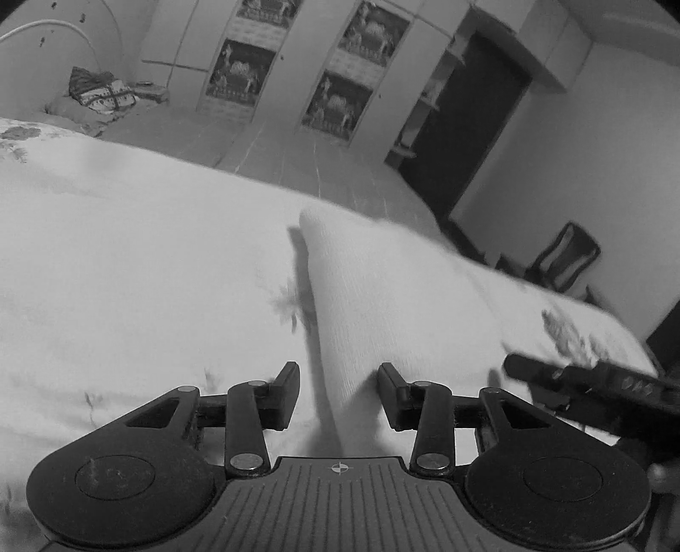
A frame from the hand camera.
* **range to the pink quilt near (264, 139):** 1.35 m
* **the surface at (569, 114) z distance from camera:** 1.90 m
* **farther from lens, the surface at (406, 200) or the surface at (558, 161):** The surface at (558, 161)
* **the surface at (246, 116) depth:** 1.73 m
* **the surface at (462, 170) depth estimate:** 2.74 m
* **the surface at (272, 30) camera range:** 1.36 m
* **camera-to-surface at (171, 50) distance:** 1.28 m
